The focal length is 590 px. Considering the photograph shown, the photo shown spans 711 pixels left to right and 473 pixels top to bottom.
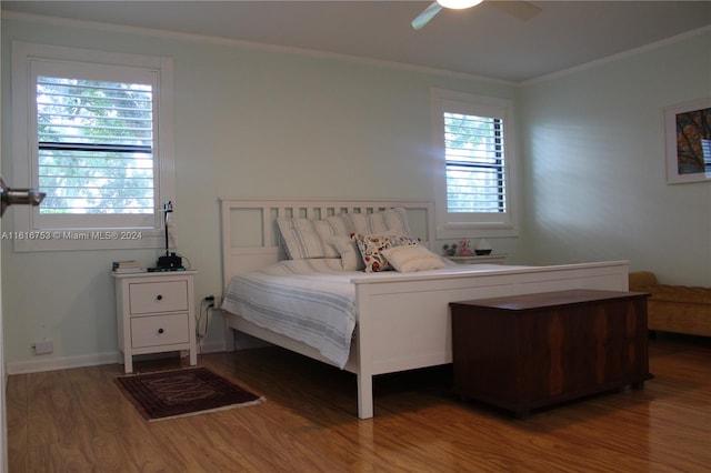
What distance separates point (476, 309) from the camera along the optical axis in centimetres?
281

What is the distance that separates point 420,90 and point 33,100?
3.16m

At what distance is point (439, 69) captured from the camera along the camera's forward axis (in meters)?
5.54

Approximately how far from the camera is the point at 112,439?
255cm

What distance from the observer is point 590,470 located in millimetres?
2049

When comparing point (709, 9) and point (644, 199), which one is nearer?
point (709, 9)

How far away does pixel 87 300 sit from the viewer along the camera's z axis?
4.09 meters

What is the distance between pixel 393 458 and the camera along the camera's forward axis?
2.24 m

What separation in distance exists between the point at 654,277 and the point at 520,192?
1658 millimetres

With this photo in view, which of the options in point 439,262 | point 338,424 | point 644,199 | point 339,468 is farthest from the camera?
point 644,199

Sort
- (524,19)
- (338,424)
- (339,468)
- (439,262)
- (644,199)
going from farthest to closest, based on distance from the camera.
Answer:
1. (644,199)
2. (439,262)
3. (524,19)
4. (338,424)
5. (339,468)

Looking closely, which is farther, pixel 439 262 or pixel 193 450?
pixel 439 262

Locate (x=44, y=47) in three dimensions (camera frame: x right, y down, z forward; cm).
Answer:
(-207, -126, 397)

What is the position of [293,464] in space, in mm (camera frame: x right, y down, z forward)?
(-230, 850, 2215)

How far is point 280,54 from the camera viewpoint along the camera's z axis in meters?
4.80

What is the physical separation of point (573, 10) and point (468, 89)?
5.50 feet

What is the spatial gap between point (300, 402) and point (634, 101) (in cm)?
389

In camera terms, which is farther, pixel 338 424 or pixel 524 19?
pixel 524 19

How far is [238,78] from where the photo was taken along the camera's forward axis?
182 inches

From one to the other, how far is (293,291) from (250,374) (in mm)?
745

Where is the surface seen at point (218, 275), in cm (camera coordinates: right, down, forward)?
(-104, 30, 452)

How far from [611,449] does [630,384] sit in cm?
96

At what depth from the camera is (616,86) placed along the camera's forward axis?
5223 millimetres
